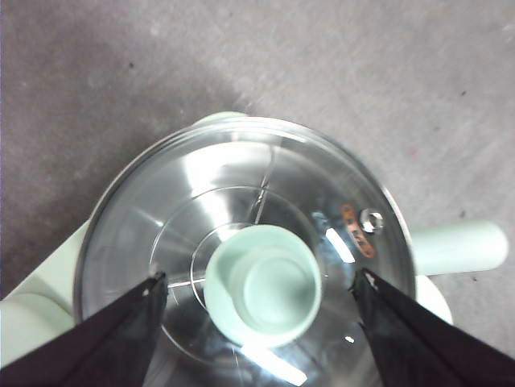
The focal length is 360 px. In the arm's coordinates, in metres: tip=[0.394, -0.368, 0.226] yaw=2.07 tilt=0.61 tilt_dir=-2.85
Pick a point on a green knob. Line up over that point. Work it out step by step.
Green knob: at (265, 284)
Going straight down, the gripper lands at: (264, 281)
Gap right in the picture ≈ 0.000 m
Gap up in the picture ≈ -0.001 m
Picture right, in the arm's axes = (cos(yaw), sin(yaw)) = (cos(2.07), sin(2.07)) = (-0.479, 0.878)
Picture up, in the arm's axes = (-sin(yaw), cos(yaw)) = (-0.878, -0.479)
Move = gap right × picture right + gap up × picture up = 0.000 × (-0.479, 0.878) + (-0.001) × (-0.878, -0.479) = (0.001, 0.000) m
Goal = tip + move = (0.394, -0.368) + (0.001, 0.000) = (0.395, -0.368) m
Distance to move = √(0.001² + 0.000²) = 0.001 m
Lined up before moving (within 0.02 m)? 0.001 < 0.02, so yes
